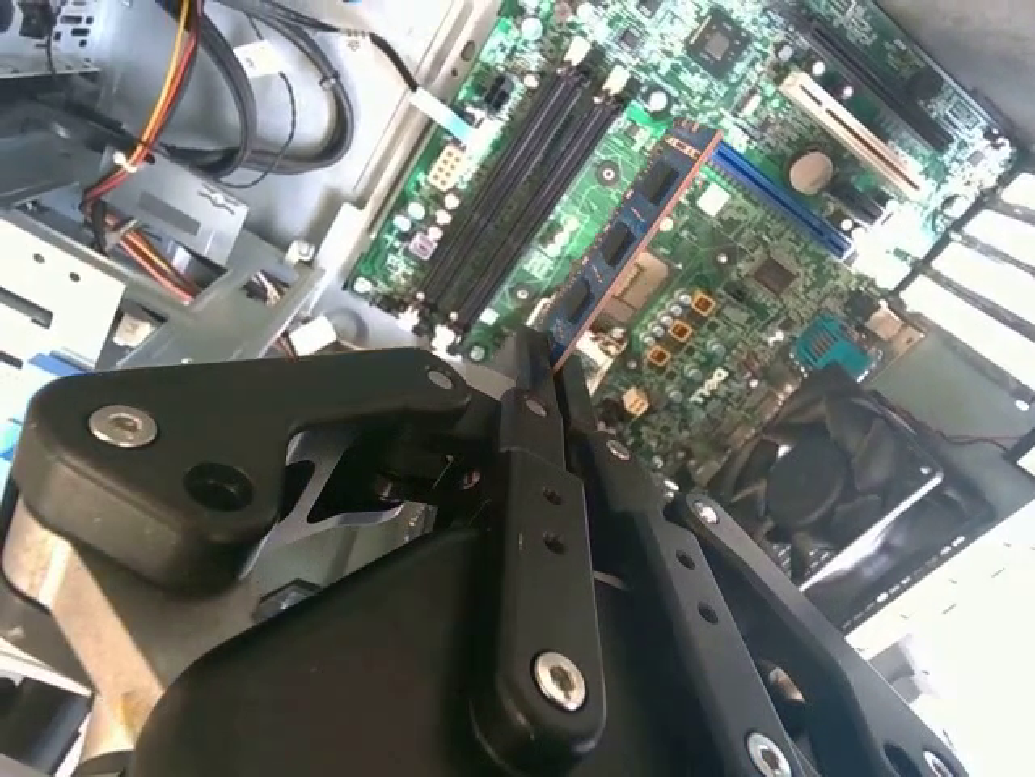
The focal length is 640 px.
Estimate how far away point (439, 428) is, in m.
0.106
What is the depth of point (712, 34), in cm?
28.1
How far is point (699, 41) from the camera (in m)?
0.282
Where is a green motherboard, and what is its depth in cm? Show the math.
Location: (760, 282)
Opposite edges: (472, 72), (883, 304)
Apparent span = sqrt((883 - 472)^2 + (304 - 72)^2) = 472 px
True span: about 23.7 cm
Depth = focal length * true span / apparent span = 640 * 23.7 / 472 = 32.1 cm
